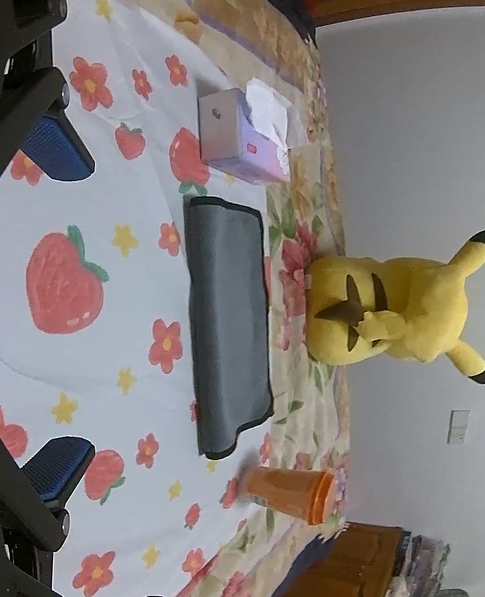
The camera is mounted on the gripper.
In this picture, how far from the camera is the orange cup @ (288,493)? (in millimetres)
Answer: 509
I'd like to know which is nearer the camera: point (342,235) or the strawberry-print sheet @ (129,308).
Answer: strawberry-print sheet @ (129,308)
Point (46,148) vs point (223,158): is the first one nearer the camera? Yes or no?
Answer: Yes
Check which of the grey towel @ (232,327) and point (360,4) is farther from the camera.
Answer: point (360,4)
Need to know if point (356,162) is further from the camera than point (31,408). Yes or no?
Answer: Yes
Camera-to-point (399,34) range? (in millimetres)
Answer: 1527
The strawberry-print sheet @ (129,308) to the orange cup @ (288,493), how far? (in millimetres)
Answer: 352
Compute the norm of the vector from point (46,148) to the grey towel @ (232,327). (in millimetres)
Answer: 391
